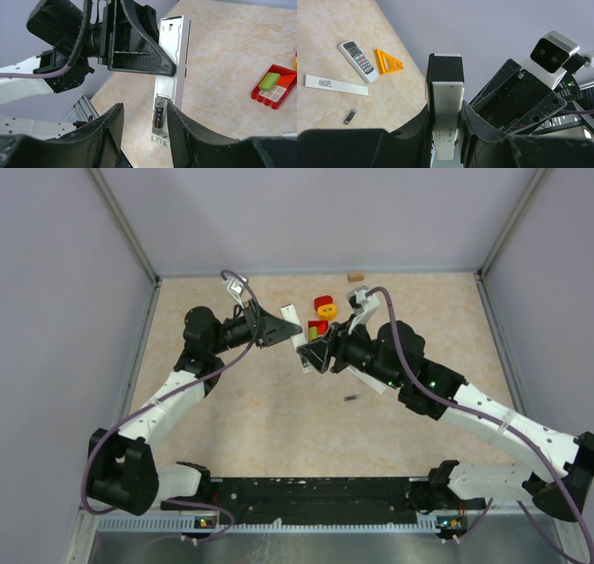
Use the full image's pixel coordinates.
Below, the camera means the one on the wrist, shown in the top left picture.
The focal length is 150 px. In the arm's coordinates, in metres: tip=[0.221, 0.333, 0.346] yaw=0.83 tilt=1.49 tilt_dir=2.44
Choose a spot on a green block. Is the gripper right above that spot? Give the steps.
Green block: pixel (269, 81)
Where the gripper would land: (159, 119)
Error right in the image ≈ 0.205 m
Error up in the image ≈ 0.159 m
Image right, in the arm's axes = (cos(yaw), sin(yaw)) = (cos(0.83), sin(0.83)) = (0.675, 0.738)
Image up, in the arm's axes = (-sin(yaw), cos(yaw)) = (-0.738, 0.675)
Move = error right × image right + error up × image up = 0.205 × (0.675, 0.738) + 0.159 × (-0.738, 0.675) = (0.021, 0.259) m
Target = tip + move = (0.221, 0.333) + (0.021, 0.259) = (0.242, 0.592) m
Length of the move = √(0.021² + 0.259²) = 0.260 m
Lined up (within 0.02 m)? 0.260 ≥ 0.02, so no
